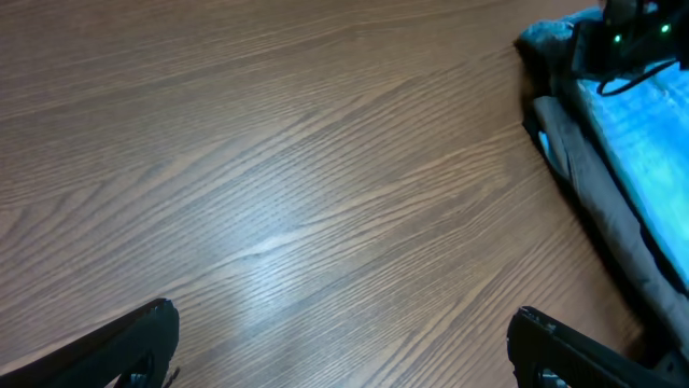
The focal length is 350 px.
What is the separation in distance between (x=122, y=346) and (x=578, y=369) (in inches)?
3.66

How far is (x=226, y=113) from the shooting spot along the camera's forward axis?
39.8 cm

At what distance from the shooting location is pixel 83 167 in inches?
13.32

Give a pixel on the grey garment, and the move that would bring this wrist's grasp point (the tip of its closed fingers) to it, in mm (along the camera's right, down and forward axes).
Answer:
[603,216], offset (359, -4, 386)

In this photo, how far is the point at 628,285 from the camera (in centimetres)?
50.9

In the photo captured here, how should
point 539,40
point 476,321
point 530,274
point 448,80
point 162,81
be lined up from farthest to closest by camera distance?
point 539,40 → point 448,80 → point 530,274 → point 476,321 → point 162,81

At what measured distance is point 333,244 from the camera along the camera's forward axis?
39.3cm

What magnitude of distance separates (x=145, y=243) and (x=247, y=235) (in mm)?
95

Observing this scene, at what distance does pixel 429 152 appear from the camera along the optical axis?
46.7 centimetres

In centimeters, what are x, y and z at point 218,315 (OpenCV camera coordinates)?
(-12.4, 11.7, 33.8)

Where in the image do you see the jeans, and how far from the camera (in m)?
(646,119), 0.558 m

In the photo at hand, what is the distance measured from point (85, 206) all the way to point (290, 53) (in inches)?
11.22

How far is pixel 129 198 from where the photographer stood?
343mm

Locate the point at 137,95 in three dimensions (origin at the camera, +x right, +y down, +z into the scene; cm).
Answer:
(-22.4, -10.7, 37.3)

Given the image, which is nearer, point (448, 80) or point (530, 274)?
point (530, 274)

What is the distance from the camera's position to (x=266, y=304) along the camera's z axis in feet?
1.162

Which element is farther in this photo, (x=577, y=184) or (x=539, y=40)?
(x=539, y=40)

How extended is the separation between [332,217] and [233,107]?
17.0 cm

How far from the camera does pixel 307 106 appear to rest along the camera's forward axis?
0.432 meters
